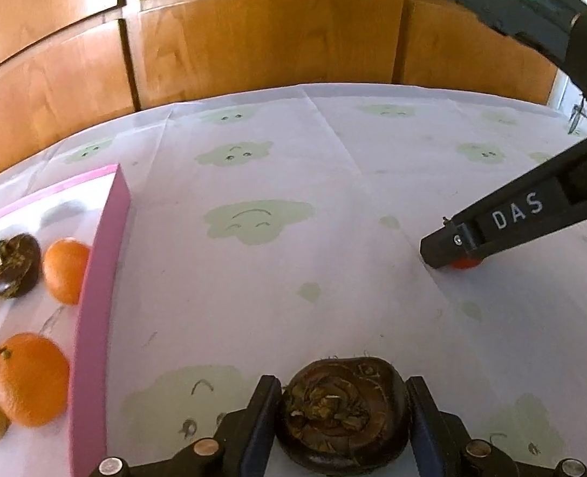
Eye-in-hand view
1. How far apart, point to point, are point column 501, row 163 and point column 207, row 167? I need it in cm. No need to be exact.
~27 cm.
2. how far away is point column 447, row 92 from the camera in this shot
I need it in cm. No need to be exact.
~45 cm.
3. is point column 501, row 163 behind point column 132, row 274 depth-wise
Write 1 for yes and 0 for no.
1
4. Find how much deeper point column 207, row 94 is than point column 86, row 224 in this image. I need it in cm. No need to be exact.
~22 cm.
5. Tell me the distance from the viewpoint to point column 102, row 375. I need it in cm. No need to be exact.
~12 cm.
